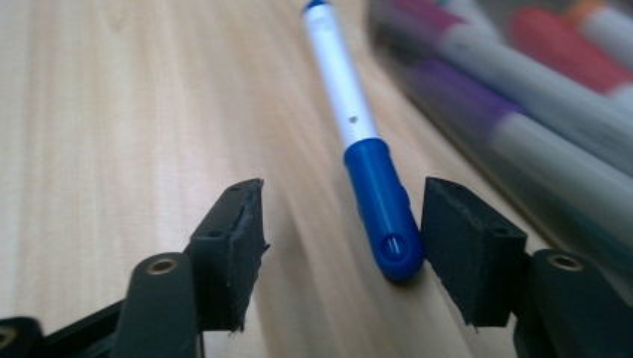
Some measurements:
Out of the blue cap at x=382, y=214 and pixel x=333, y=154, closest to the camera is the blue cap at x=382, y=214.
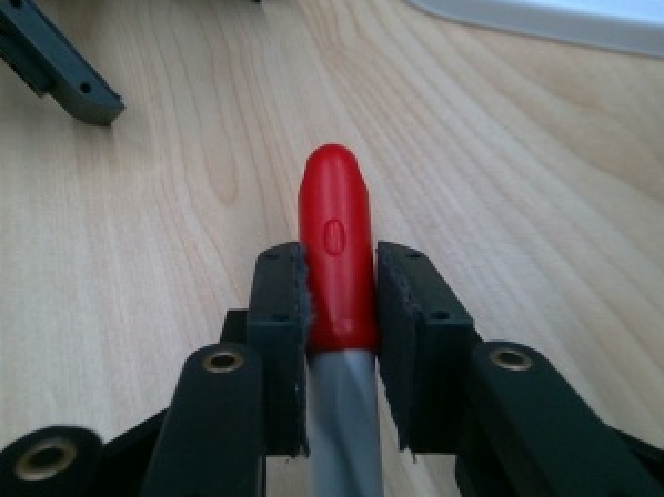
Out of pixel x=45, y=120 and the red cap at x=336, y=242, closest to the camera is the red cap at x=336, y=242.
